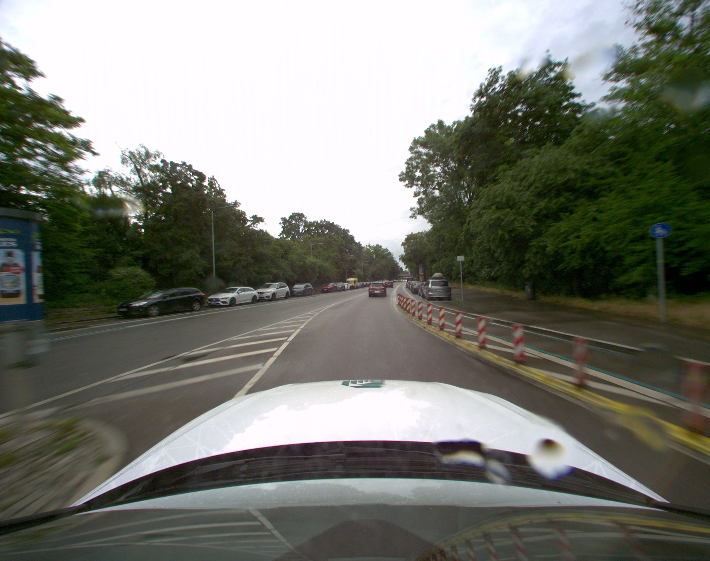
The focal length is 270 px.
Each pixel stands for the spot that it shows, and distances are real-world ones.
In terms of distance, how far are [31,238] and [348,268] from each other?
63.8 metres

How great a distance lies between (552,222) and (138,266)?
24985 mm

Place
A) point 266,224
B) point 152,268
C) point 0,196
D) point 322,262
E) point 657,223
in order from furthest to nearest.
point 322,262 > point 266,224 > point 152,268 > point 0,196 > point 657,223

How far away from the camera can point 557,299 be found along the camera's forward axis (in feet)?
42.9

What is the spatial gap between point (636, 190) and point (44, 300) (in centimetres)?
2229

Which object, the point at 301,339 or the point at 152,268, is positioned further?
the point at 152,268

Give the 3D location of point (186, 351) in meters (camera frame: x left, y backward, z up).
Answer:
(3.87, -5.94, -1.61)

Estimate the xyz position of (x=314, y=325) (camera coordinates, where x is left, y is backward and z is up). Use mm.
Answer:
(1543, -9111, -1588)

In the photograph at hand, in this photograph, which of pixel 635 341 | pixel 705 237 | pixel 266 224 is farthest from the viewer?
pixel 266 224

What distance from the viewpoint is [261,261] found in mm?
31735

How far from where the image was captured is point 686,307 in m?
7.41

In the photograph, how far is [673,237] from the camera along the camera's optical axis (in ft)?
25.6

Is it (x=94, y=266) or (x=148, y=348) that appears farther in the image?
(x=94, y=266)

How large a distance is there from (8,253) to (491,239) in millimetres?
18977

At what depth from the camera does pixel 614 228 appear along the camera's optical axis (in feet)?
28.3

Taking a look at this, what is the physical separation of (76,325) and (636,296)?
2139 centimetres

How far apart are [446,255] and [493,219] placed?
36.3m

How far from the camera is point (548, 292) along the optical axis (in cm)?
1519

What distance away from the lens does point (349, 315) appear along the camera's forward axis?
11721 mm

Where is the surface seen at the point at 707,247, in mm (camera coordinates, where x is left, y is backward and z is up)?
(-9828, -7523, 883)

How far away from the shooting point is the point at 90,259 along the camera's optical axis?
14.8 metres

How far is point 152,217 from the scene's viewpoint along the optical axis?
19669 millimetres

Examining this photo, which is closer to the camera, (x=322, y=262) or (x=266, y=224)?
(x=266, y=224)
